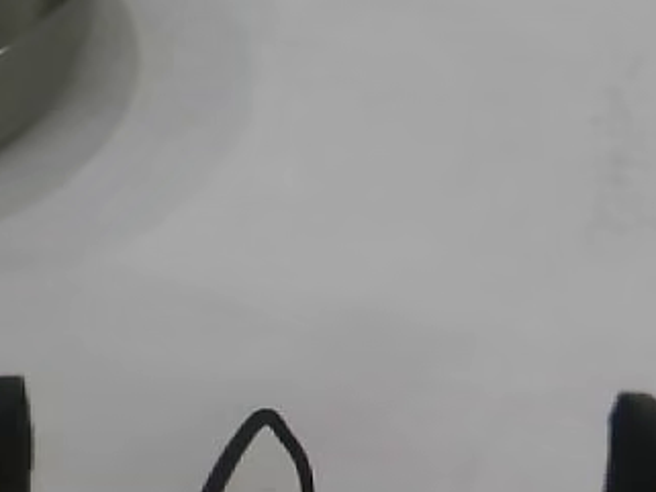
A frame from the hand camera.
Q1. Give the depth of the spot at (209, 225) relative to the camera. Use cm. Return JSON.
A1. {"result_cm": 42.3}

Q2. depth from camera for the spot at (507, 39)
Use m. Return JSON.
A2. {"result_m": 0.506}

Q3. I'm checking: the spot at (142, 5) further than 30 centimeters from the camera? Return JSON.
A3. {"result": true}

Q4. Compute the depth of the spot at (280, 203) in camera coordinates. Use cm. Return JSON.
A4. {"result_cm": 43.2}

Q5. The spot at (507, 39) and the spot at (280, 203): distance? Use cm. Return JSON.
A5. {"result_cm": 15.4}

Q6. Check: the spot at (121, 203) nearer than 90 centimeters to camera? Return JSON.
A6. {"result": true}

